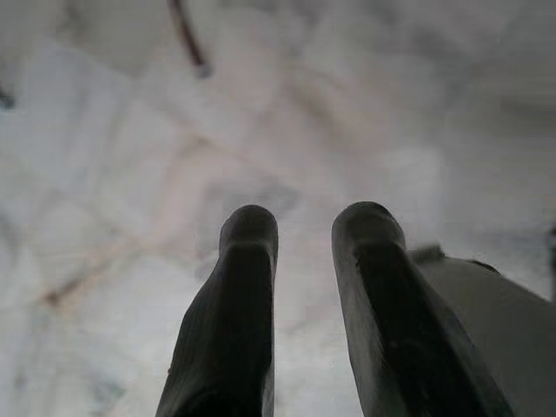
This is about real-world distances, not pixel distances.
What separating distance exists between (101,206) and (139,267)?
0.157 metres

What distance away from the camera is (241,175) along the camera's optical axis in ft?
2.072

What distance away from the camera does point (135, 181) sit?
709 mm

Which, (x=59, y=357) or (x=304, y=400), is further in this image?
(x=59, y=357)

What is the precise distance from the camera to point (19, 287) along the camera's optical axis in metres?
0.778

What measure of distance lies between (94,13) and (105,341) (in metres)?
0.715

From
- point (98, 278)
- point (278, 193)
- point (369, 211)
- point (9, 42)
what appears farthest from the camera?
point (9, 42)

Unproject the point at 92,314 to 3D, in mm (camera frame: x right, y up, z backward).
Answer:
(-398, -222, -734)

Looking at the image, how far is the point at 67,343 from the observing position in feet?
2.470

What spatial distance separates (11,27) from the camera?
81.5 centimetres

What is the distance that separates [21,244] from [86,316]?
0.745 feet

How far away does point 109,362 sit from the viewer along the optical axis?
28.67 inches

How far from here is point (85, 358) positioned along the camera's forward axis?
0.744m

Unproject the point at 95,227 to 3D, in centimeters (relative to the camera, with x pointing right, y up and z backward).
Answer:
(-39.0, -3.8, -73.2)

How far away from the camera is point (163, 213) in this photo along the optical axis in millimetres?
678

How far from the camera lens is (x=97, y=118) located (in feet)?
2.482

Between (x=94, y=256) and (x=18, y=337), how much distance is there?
275 millimetres

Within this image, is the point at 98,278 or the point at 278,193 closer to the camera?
the point at 278,193

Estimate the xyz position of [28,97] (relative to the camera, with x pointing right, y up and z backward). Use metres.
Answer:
(-0.581, 0.253, -0.798)

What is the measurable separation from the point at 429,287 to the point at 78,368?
0.886 meters

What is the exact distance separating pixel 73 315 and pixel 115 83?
504 millimetres

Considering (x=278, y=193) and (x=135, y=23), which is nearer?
(x=278, y=193)

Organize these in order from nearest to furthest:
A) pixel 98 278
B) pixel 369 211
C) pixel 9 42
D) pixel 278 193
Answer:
pixel 369 211 < pixel 278 193 < pixel 98 278 < pixel 9 42
